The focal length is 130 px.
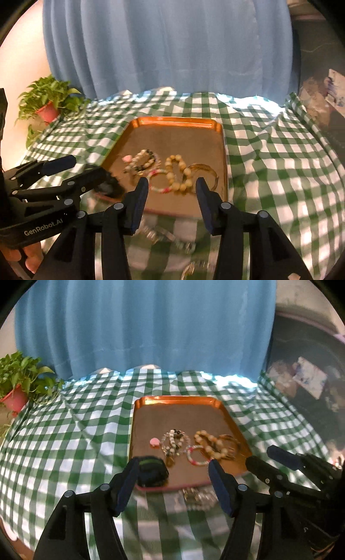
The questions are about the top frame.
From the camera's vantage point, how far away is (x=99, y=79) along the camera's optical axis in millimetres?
498

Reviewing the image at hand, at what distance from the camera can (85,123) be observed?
438mm

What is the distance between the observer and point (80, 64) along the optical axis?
0.443 meters

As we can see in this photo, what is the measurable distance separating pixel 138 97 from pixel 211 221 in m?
0.584

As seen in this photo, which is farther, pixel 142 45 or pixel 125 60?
pixel 125 60

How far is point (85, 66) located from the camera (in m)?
0.461

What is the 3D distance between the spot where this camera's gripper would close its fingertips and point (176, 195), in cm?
9.0

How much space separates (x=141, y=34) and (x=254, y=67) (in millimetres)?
434

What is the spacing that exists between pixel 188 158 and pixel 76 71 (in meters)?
0.675

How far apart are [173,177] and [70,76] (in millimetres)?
768

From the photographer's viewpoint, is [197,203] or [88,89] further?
[88,89]

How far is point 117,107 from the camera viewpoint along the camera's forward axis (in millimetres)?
504

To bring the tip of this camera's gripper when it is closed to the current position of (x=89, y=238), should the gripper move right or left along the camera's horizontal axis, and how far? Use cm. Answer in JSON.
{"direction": "left", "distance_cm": 4.6}

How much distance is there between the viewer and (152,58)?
0.451m

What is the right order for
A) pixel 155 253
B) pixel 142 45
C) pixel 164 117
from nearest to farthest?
pixel 155 253, pixel 164 117, pixel 142 45

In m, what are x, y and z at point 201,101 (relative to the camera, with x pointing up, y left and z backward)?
(0.159, -0.103, -0.435)

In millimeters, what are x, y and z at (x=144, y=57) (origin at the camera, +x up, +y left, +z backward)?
(359, 109, -438)

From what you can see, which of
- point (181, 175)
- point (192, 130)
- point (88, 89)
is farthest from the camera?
point (88, 89)

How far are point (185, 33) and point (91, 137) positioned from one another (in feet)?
1.486

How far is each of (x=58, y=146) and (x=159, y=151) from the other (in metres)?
0.408

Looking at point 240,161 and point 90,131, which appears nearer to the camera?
point 240,161

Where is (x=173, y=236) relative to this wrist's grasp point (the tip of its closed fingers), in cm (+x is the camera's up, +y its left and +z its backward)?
(-8.9, -0.2, -2.6)

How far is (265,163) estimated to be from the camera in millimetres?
219

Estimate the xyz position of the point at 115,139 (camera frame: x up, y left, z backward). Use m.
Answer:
(0.018, 0.154, -0.337)

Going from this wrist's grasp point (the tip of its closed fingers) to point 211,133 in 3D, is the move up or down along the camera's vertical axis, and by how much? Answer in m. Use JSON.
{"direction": "up", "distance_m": 0.070}

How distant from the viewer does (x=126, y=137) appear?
0.338 m

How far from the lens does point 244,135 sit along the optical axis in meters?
0.294
